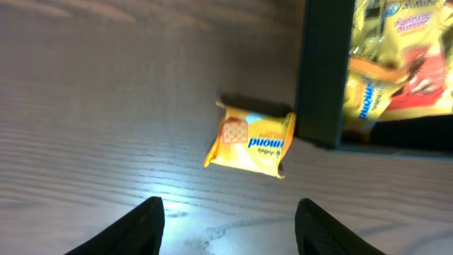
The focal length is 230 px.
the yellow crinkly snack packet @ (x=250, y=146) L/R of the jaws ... right
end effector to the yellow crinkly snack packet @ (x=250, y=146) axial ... 10 centimetres
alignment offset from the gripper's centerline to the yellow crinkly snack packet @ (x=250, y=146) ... 2 centimetres to the right; 3 centimetres down
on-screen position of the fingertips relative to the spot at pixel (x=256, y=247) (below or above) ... above
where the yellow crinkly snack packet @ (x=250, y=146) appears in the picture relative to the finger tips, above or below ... above
